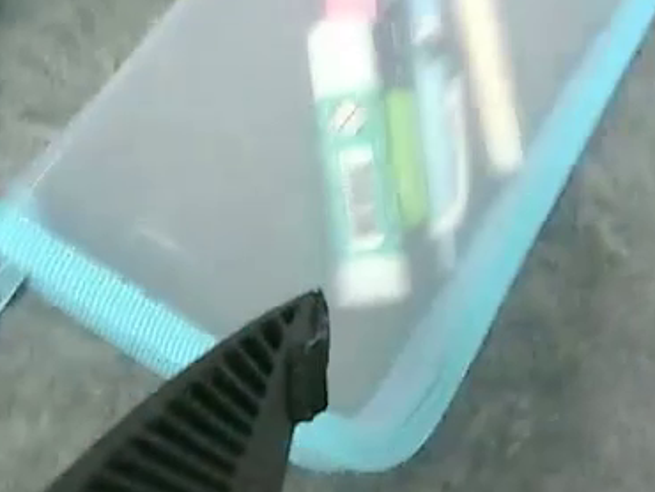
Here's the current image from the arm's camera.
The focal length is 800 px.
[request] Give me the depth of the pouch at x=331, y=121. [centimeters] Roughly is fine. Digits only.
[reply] 24
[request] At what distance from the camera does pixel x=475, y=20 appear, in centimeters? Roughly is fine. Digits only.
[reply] 26
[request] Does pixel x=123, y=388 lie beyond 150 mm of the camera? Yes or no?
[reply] Yes.
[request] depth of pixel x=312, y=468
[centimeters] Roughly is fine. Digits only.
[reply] 23
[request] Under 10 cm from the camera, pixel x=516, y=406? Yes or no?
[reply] No.
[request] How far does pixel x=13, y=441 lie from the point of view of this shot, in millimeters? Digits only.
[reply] 212
